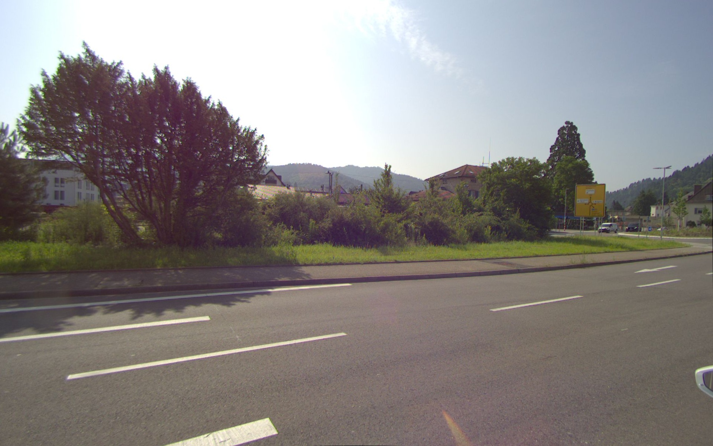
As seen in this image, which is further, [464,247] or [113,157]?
[464,247]

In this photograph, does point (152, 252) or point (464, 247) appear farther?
point (464, 247)

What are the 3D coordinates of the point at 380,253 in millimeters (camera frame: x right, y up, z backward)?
(763, -968, -13115)

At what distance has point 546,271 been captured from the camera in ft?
40.2

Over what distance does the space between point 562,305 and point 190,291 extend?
7.47 metres

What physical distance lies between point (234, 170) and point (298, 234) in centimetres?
414

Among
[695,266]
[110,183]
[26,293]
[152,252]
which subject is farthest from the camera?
[695,266]

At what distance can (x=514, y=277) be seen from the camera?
35.3 ft

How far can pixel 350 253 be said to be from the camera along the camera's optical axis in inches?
500

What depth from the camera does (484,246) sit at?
17.5 meters

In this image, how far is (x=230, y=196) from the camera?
1550 centimetres

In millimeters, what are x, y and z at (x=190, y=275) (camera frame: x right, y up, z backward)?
(-4015, -1136, -8705)

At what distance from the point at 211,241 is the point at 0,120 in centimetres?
852

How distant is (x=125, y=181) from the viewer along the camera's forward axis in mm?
11867

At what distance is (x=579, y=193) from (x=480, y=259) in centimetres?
3632

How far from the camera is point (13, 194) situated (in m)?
12.7

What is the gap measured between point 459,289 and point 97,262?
8849mm

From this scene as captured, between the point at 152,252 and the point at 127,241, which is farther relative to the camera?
the point at 127,241

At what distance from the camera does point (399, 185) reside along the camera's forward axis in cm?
2044

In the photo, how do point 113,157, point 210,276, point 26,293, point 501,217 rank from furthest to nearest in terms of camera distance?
1. point 501,217
2. point 113,157
3. point 210,276
4. point 26,293

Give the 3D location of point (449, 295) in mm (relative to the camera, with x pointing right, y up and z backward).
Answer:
(1945, -1454, -7905)

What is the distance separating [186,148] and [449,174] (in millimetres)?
55405

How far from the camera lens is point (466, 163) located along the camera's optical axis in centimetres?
6655
